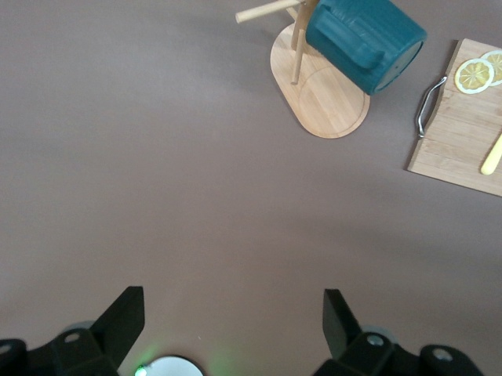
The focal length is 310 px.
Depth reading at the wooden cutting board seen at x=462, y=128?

Roughly 21.6 in.

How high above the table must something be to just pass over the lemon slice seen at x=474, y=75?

It reaches 0.7 in.

